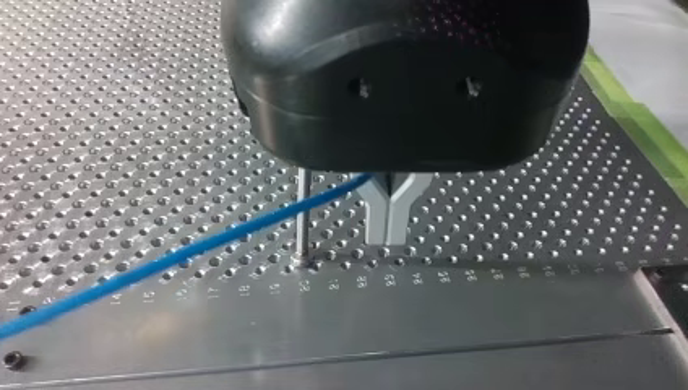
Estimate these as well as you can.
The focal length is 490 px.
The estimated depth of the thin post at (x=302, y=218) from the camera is 32.0 centimetres.
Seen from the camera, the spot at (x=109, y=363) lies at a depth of 28.6 centimetres.
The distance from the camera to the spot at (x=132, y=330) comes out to 30.1 centimetres.
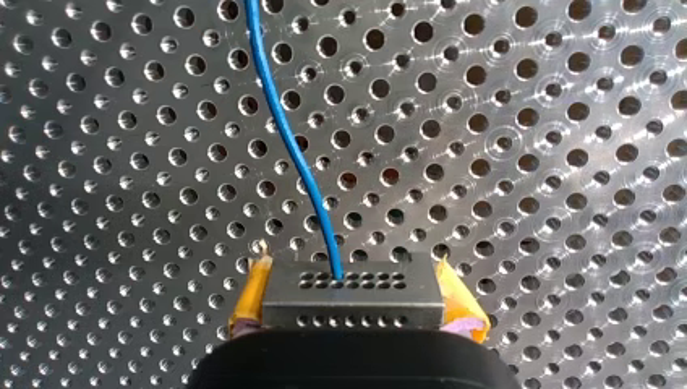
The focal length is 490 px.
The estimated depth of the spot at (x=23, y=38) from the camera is 22.4 centimetres.
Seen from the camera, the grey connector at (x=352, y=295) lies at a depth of 11.3 centimetres.
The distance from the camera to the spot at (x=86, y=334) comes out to 28.2 centimetres.
